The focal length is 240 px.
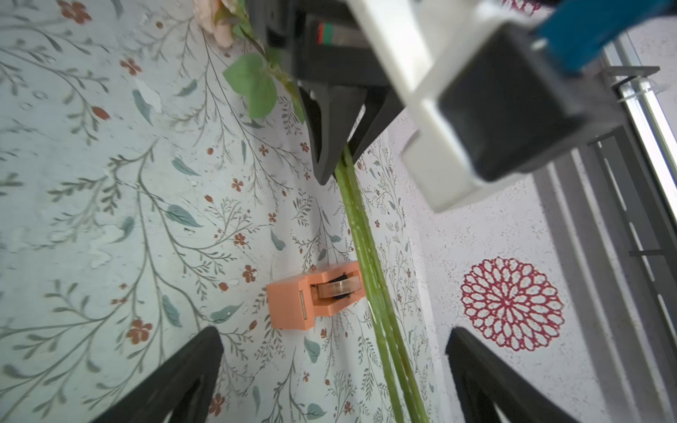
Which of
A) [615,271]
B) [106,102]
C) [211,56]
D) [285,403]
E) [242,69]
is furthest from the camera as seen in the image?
[615,271]

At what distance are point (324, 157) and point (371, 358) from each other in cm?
34.0

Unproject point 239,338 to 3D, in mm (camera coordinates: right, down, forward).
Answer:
(-95, 121, 232)

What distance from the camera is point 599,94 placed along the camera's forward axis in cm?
6.1

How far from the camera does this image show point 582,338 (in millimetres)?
416

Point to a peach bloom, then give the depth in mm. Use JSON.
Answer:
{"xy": [209, 17], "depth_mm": 286}

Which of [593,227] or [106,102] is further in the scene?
[593,227]

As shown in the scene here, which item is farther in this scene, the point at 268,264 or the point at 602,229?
the point at 602,229

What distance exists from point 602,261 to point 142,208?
0.660 m

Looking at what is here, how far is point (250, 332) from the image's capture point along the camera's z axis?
0.793 ft

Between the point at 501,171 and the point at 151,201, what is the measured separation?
0.248m

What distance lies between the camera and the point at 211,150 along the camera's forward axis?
0.837ft

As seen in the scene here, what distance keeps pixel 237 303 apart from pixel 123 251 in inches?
4.09

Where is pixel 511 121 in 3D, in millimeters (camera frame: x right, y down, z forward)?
(46, -21, 62)

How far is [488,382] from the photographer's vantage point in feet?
0.236

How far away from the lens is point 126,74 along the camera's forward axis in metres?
0.212

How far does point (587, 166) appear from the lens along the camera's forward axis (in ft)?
1.386

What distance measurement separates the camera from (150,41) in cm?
23.4
